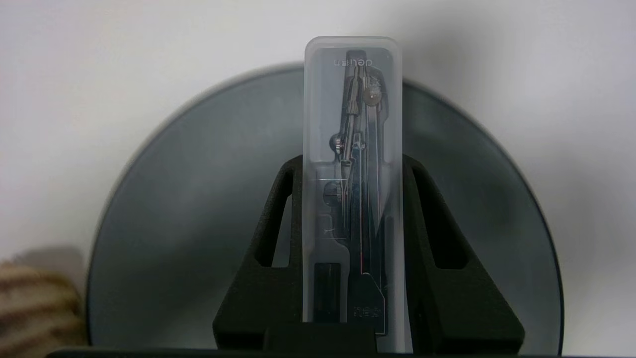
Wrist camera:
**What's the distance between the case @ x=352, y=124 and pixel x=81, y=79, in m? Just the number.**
0.175

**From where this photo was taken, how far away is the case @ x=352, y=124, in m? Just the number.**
0.130

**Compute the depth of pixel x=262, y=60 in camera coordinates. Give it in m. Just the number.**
0.198

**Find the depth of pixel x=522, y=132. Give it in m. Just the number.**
0.195

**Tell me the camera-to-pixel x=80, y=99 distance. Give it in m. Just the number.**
0.194

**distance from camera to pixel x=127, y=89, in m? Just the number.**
0.196

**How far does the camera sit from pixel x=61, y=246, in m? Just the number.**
0.183

